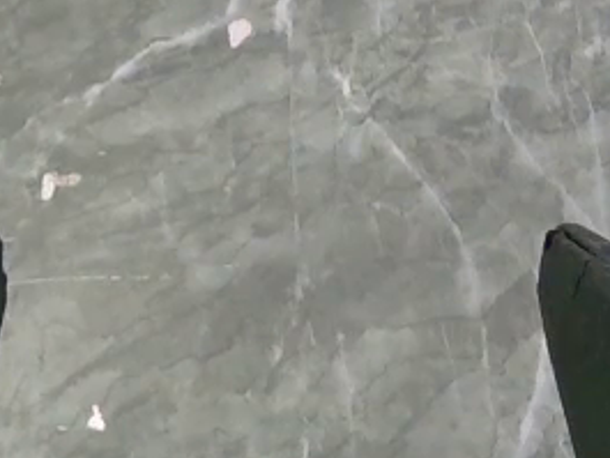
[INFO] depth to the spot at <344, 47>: 278 millimeters
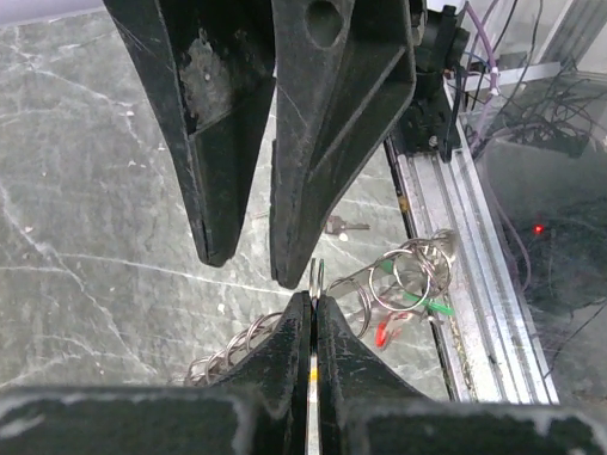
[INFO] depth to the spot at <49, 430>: 36 millimeters
